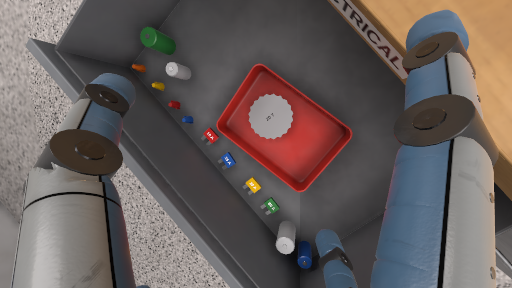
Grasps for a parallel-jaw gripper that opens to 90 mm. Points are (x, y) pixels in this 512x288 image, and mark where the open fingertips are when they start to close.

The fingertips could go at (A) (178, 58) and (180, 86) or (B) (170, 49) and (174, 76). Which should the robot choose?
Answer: A

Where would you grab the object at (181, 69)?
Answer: [[178, 84], [183, 59]]

